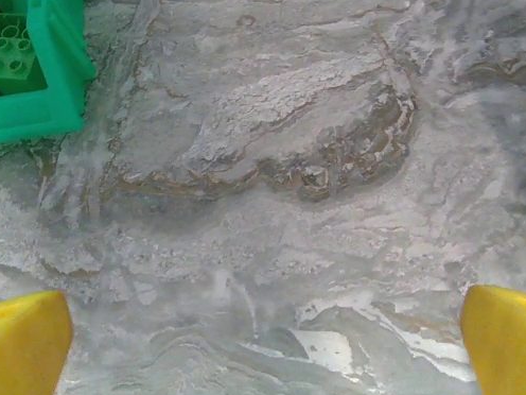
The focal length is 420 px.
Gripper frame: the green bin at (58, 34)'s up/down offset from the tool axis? Up: 0.032 metres.
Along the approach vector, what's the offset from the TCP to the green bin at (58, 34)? 0.176 metres.
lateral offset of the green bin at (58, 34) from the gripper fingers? Left: 0.119 metres.
